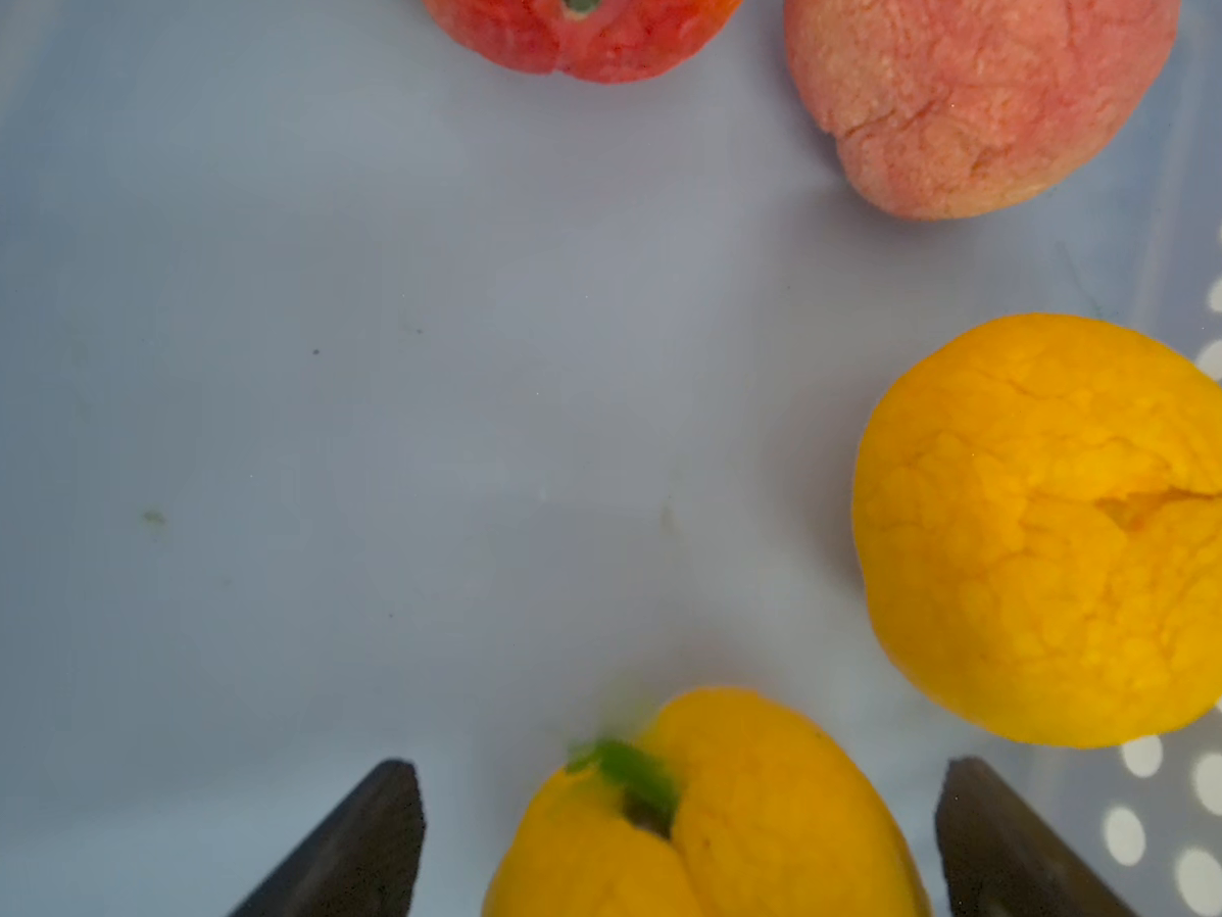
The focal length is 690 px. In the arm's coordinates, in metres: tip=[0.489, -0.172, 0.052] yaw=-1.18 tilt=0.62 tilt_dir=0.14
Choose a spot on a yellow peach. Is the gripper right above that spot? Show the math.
Yellow peach: at (709, 886)
Going straight down, the gripper lands at: (684, 801)
Offset right in the image ≈ 0.000 m
Offset up in the image ≈ -0.003 m
Image right, in the arm's axes = (cos(yaw), sin(yaw)) = (cos(-1.18), sin(-1.18)) = (0.381, -0.925)
Image up, in the arm's axes = (-sin(yaw), cos(yaw)) = (0.925, 0.381)
Move = offset right × image right + offset up × image up = 0.000 × (0.381, -0.925) + (-0.003) × (0.925, 0.381) = (-0.003, -0.001) m
Goal = tip + move = (0.489, -0.172) + (-0.003, -0.001) = (0.486, -0.173) m
Distance to move = √((-0.003)² + (-0.001)²) = 0.003 m
Lined up (within 0.02 m)? 0.003 < 0.02, so yes
